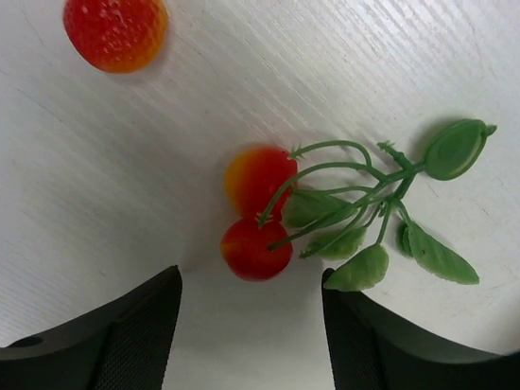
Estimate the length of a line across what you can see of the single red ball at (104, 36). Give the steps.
True size ≈ 2.4 cm
Edge pixels: (68, 36), (164, 36)
Apparent size = 164 - 68 = 96 px
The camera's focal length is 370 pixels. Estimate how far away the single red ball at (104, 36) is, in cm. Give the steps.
Distance from the camera = focal length × true size / apparent size = 370 × 2.4 / 96 = 9.2 cm
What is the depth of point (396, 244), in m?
0.15
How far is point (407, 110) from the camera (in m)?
0.12
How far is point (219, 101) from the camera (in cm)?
11.9
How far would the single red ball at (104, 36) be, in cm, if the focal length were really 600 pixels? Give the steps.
Distance from the camera = focal length × true size / apparent size = 600 × 2.4 / 96 = 15.0 cm
